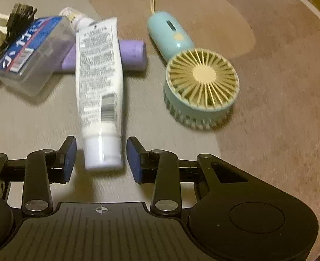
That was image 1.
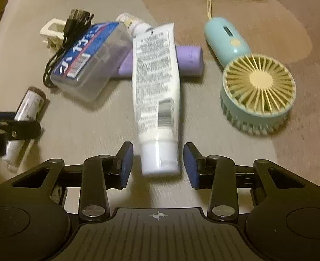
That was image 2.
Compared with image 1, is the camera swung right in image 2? no
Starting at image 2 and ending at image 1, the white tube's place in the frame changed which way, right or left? left
